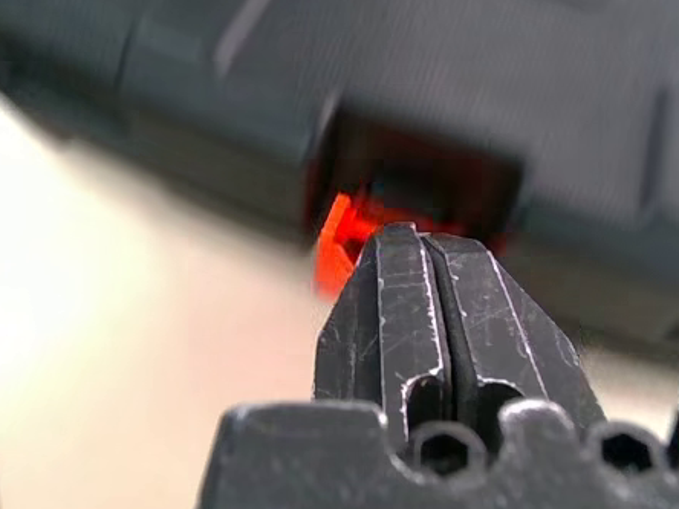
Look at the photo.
- Report the point-to-point distance between the spot at (383, 83) and the spot at (55, 75). [inches] Just the number.
= 2.7
- Report the point-to-point distance between the spot at (490, 427) and the spot at (630, 78). [inches] Just the number.
= 3.3
- Report the point-to-point distance between the spot at (199, 285) and the spot at (387, 127). [inches] Just the number.
= 3.1
- I'd like to know which is nearer the camera: the spot at (383, 83) or the spot at (490, 427).
= spot at (490, 427)
- Out of the spot at (199, 285) and the spot at (387, 127), which is closer in?
= spot at (387, 127)
